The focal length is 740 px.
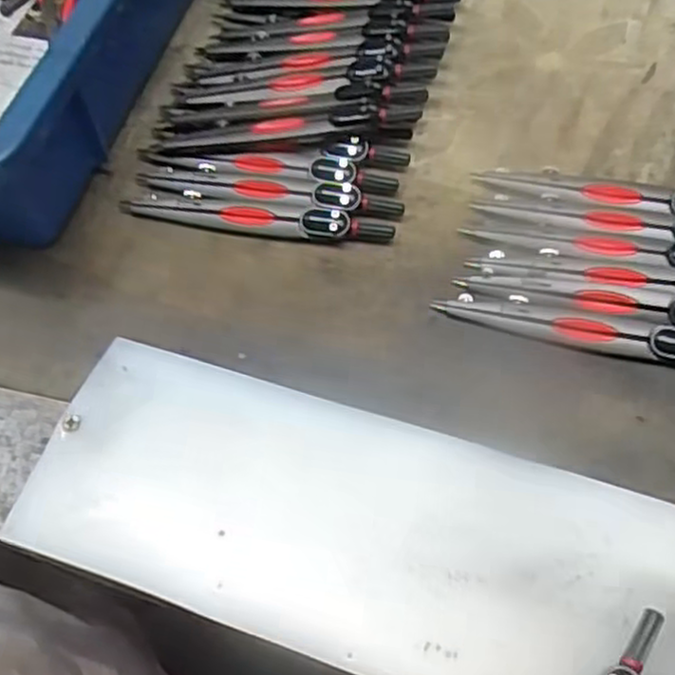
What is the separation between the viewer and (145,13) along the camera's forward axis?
0.370 m

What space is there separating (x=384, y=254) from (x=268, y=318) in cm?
6.2

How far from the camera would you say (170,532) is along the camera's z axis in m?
0.278

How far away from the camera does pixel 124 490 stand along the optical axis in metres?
0.287

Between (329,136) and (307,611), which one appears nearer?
(307,611)

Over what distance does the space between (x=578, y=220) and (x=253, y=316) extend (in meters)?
0.156

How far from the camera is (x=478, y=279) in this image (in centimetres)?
33.2

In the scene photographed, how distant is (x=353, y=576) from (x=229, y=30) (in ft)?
1.015

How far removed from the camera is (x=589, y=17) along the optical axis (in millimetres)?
419

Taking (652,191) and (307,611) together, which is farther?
(652,191)

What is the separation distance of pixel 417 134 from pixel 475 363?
13.6 cm

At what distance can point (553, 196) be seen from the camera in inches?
13.81

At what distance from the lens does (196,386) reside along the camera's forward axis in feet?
1.022

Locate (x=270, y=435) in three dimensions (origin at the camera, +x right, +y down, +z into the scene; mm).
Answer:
(-27, 40, 300)

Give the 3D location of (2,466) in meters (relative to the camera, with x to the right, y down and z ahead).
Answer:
(-0.138, 0.053, 0.303)

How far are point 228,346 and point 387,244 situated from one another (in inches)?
3.50

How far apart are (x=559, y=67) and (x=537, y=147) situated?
0.060 meters

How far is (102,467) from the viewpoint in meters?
0.292

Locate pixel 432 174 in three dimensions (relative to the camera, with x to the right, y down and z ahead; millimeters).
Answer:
(47, -81, 370)

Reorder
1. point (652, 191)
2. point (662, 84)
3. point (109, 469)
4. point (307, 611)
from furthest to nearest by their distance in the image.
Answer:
point (662, 84)
point (652, 191)
point (109, 469)
point (307, 611)

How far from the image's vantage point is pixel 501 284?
32.8 cm

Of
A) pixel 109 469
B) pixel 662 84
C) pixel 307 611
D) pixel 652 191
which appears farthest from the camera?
pixel 662 84

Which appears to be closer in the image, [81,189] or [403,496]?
[403,496]
